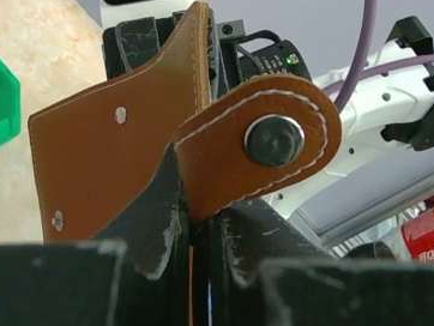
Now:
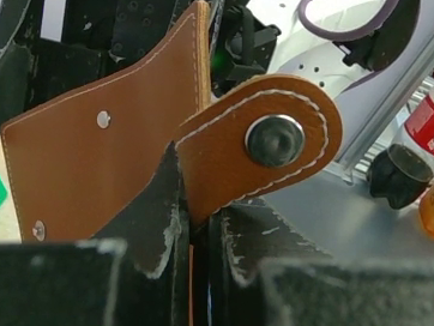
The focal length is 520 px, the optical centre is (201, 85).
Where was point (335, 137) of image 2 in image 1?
on the gripper
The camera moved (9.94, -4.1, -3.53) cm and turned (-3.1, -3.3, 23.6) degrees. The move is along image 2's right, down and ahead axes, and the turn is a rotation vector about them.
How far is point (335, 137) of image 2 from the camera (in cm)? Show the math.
In image 1: it moves with the camera, so can't triangulate
Depth by eye ≈ 9.0 cm
